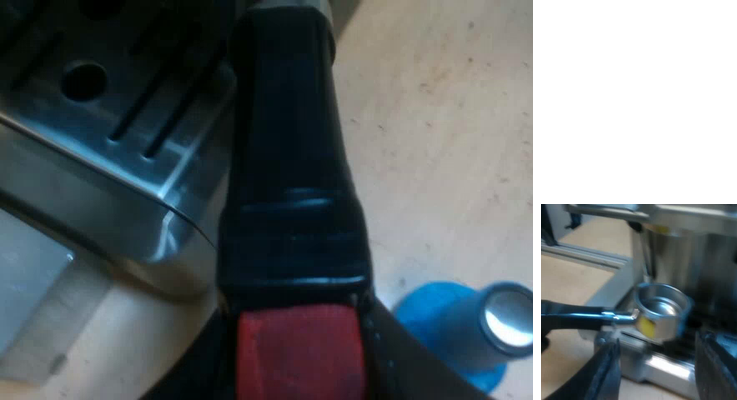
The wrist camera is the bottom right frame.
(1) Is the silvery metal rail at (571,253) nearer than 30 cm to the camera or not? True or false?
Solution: False
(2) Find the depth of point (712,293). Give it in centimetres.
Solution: That's 36.2 cm.
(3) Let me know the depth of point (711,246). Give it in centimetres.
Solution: Approximately 31.9 cm.
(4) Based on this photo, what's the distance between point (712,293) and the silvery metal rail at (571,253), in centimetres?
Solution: Approximately 38.6 cm.
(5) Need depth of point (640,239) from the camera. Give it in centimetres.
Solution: Maybe 37.0 cm.
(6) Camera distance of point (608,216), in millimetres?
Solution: It's about 236 mm away.
